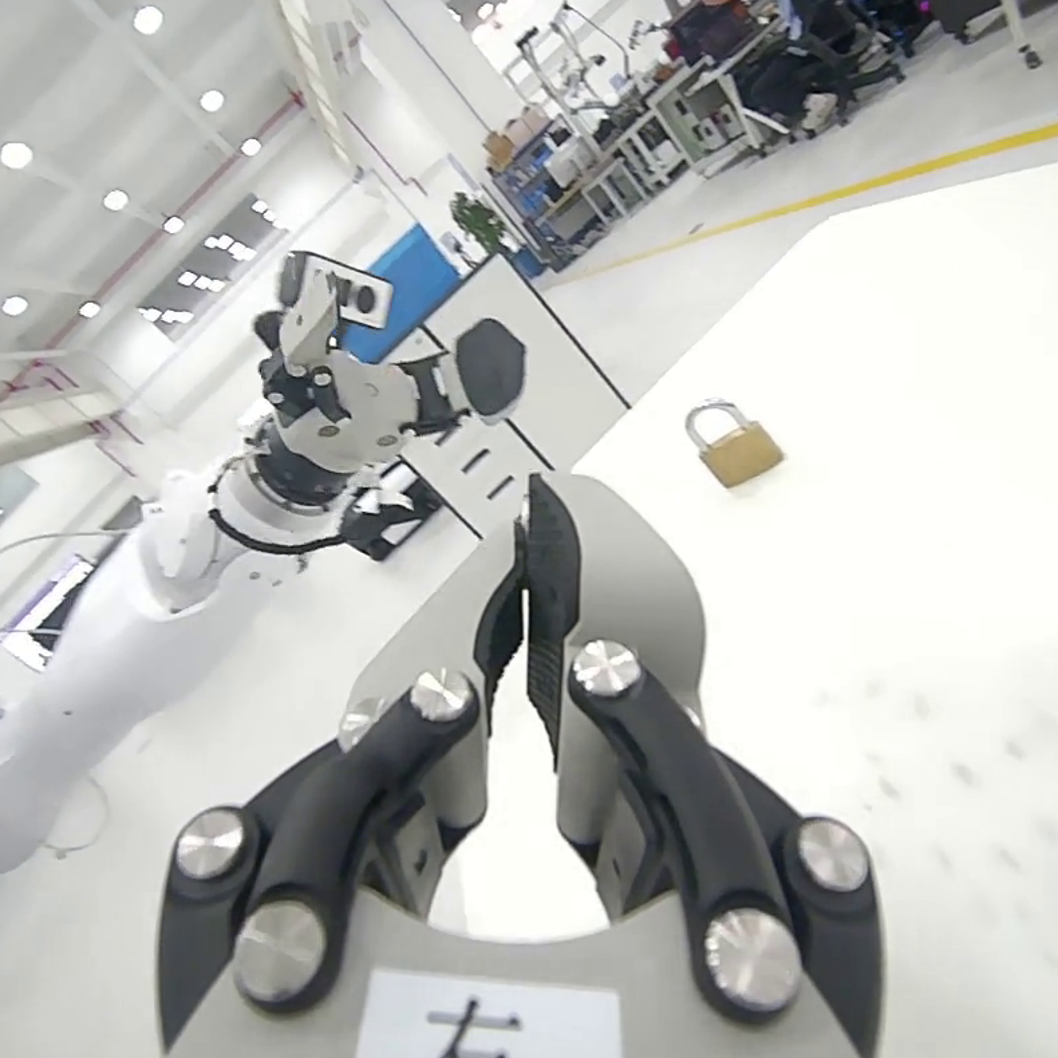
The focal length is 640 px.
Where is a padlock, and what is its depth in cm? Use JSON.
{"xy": [745, 453], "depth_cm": 41.1}
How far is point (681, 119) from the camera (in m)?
5.050
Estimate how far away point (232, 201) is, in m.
5.931
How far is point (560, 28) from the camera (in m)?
5.616
